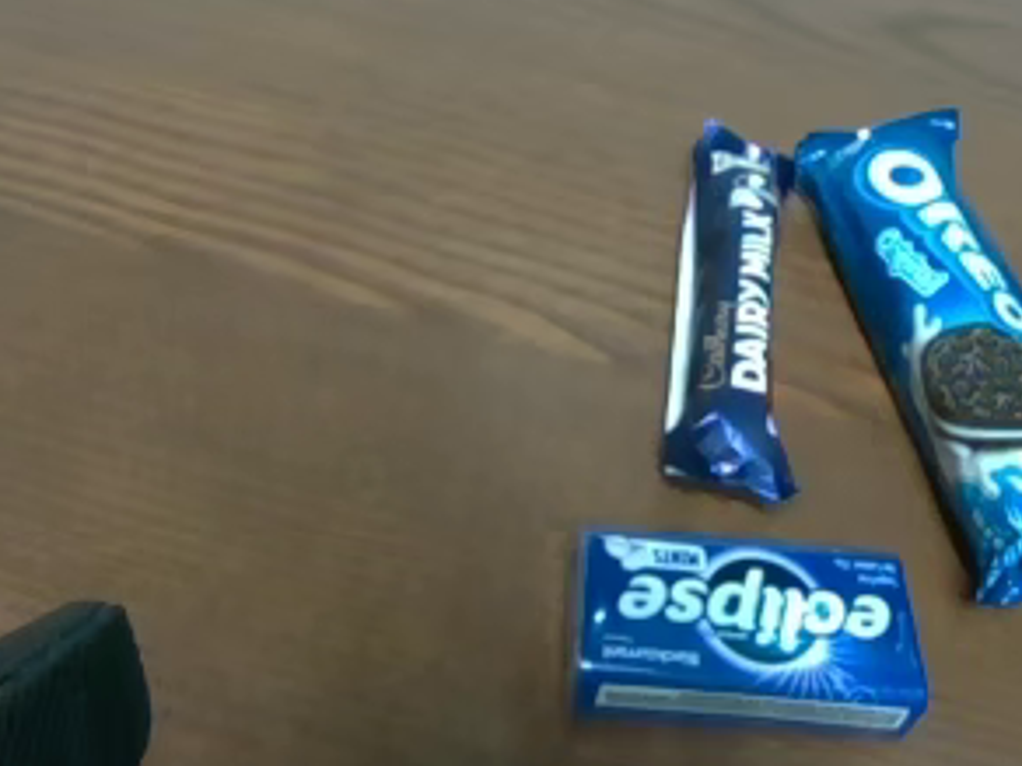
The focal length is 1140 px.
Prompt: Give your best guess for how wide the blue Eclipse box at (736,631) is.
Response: 1.5 inches.

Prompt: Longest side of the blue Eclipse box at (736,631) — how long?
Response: 2.9 inches.

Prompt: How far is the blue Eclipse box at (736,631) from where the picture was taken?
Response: 9.7 inches.

